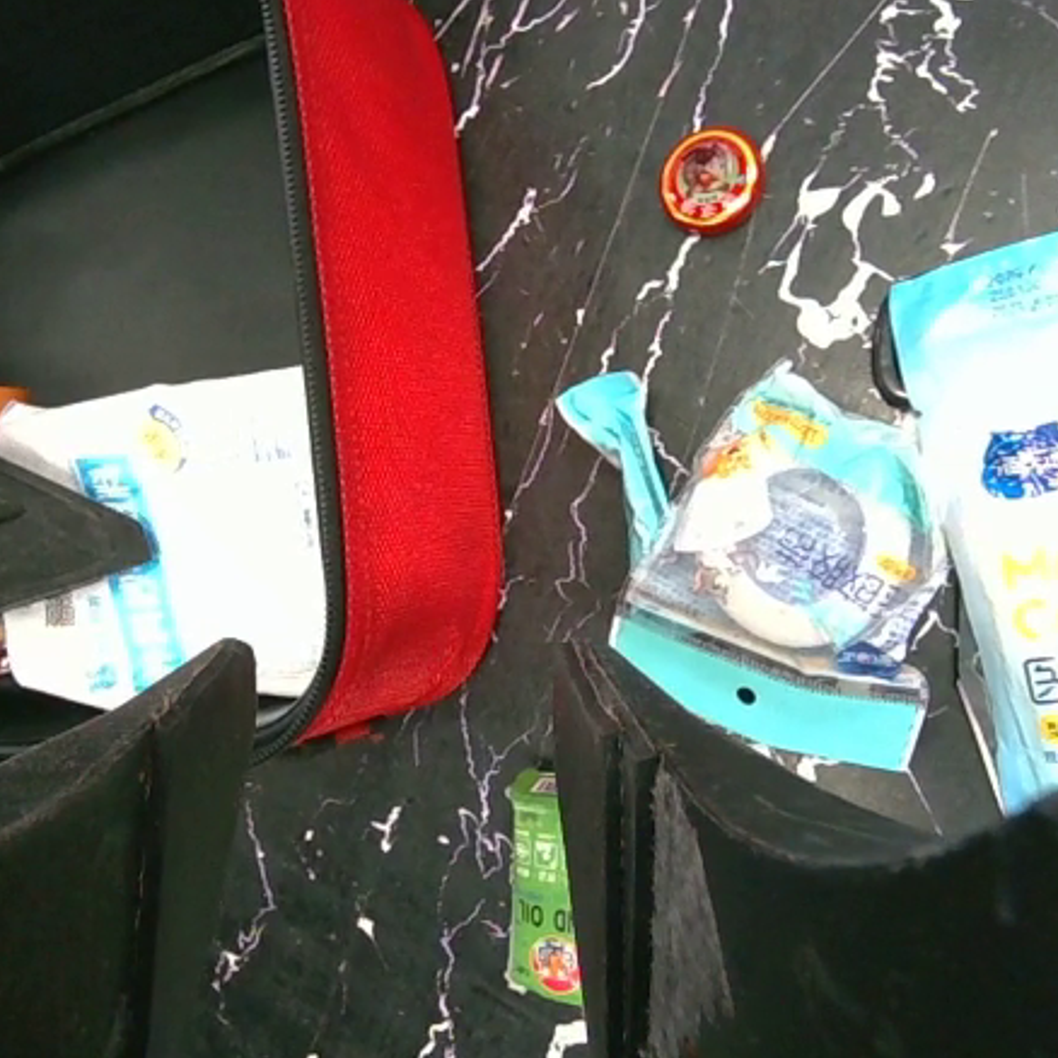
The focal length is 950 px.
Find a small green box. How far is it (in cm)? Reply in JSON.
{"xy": [544, 962], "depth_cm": 25.1}
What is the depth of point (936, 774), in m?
0.23
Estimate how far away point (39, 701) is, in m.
0.35
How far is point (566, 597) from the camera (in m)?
0.27
